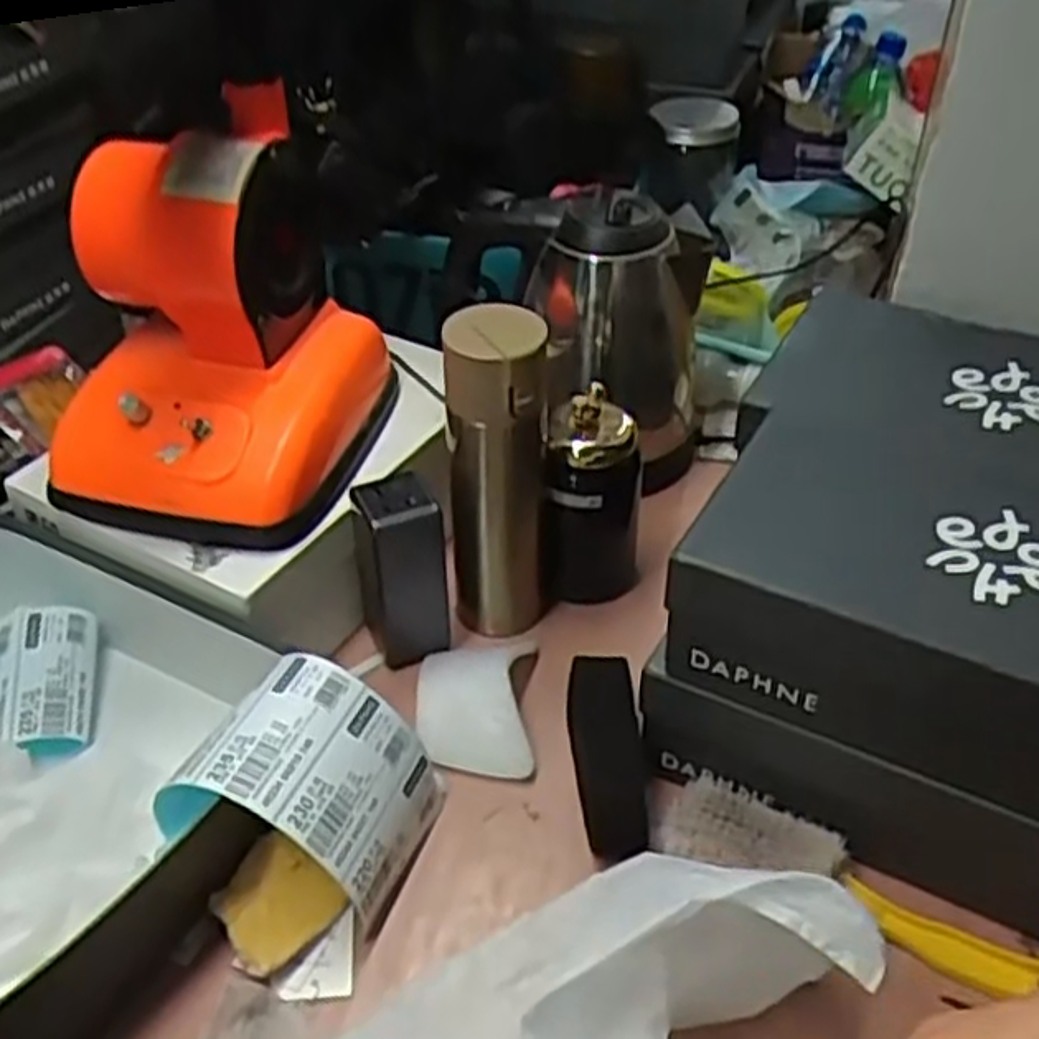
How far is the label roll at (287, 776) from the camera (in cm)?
62.4
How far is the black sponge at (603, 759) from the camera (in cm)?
68.3
